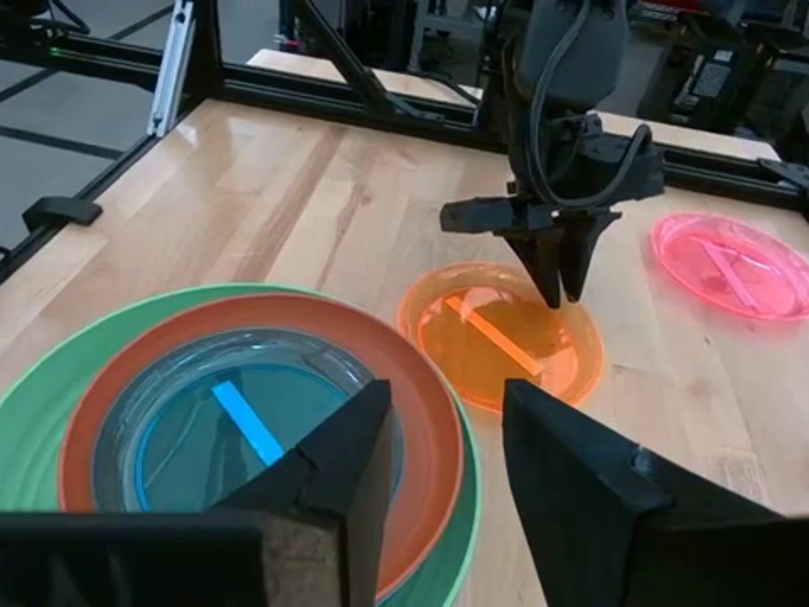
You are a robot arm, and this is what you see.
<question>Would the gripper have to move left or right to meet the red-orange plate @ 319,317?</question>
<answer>Left</answer>
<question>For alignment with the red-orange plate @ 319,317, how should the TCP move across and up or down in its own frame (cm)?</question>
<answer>Left: 5.7 cm, then down: 7.1 cm</answer>
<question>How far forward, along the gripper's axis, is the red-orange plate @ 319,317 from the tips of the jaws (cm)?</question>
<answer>Roughly 22.3 cm</answer>
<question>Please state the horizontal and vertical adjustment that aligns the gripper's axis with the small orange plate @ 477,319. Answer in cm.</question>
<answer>Right: 5.7 cm, then down: 10.7 cm</answer>
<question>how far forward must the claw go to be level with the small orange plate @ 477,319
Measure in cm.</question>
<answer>Roughly 30.9 cm</answer>
